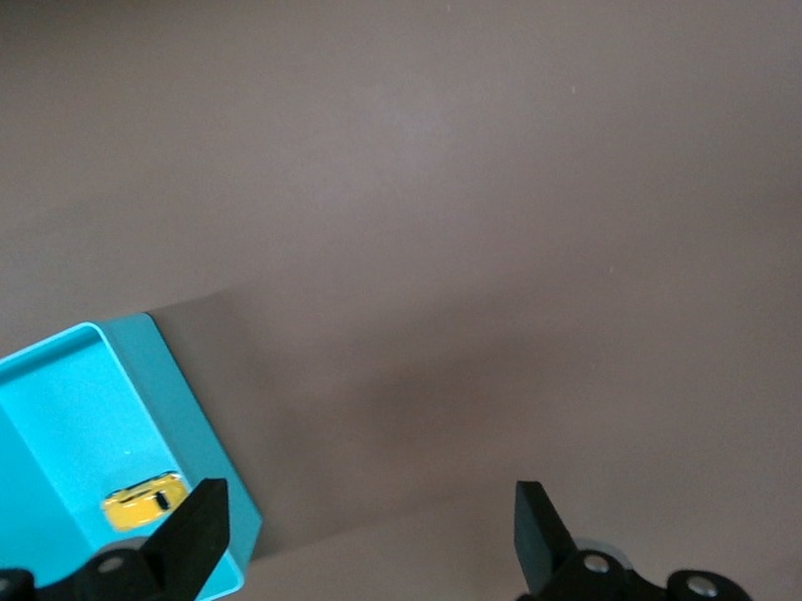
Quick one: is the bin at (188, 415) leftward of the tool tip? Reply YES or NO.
YES

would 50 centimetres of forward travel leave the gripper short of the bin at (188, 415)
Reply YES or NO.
NO

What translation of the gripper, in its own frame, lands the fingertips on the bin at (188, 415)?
23.3 centimetres to the left, 9.3 centimetres down, 37.1 centimetres forward

